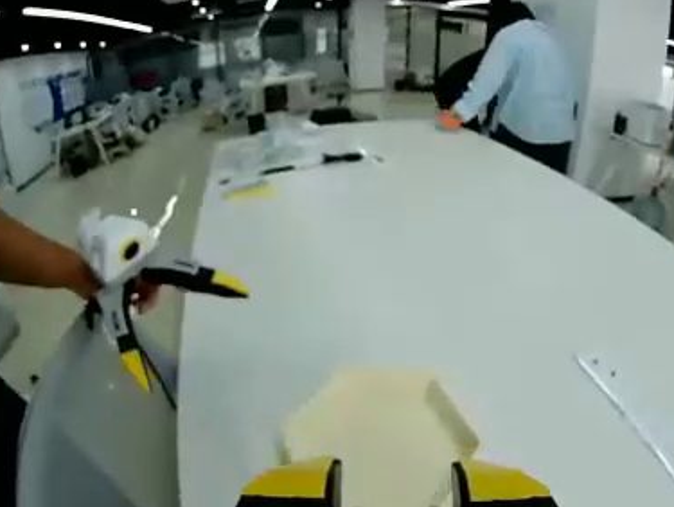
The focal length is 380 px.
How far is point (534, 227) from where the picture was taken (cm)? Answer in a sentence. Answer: That's 84.0 cm.
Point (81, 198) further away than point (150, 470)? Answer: yes
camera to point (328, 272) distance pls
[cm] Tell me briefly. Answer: About 72.3 cm.
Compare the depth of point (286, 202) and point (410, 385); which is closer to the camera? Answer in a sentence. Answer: Point (410, 385) is closest.
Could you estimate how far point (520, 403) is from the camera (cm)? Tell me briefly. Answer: Depth: 42.7 cm.
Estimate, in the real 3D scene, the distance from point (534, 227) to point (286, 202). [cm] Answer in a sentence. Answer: They're about 64.7 cm apart.
